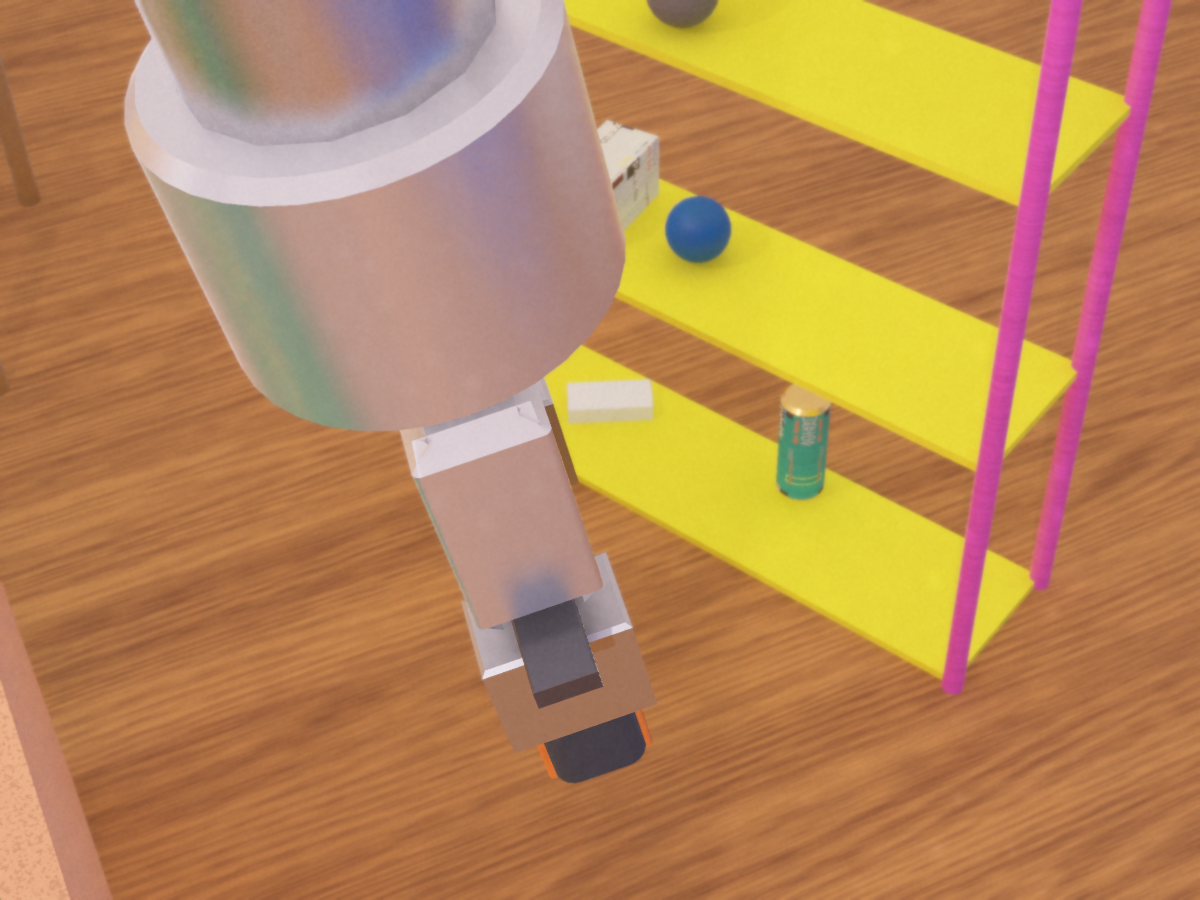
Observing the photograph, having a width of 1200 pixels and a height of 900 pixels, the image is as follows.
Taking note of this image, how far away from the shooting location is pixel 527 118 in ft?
0.96

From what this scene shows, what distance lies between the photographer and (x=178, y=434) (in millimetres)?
2187

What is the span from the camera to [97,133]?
2632mm

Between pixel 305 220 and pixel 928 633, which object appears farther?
pixel 928 633

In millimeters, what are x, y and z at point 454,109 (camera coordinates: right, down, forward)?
(-22, -52, 287)

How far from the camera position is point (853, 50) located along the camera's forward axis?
5.394 feet

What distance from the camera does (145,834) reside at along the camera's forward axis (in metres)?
1.79

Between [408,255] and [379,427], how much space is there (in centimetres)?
4.0

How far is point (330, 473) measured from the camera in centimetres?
213.5

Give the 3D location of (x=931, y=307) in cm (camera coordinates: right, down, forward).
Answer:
(32.4, -13.9, 184.9)

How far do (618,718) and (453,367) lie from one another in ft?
0.39

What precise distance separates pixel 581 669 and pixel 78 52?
2625 mm

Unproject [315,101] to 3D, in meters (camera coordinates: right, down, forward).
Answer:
(-0.042, -0.052, 0.282)

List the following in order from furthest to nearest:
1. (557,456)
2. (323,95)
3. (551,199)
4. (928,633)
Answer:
1. (928,633)
2. (557,456)
3. (551,199)
4. (323,95)

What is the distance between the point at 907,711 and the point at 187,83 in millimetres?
1656

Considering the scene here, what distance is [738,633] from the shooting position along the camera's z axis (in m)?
1.95

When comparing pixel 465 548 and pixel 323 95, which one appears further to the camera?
pixel 465 548

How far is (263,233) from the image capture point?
0.954ft

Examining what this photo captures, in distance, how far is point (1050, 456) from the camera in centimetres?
212.8

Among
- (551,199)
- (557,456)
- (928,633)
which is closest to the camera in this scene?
(551,199)

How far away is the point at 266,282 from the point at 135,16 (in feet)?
8.88
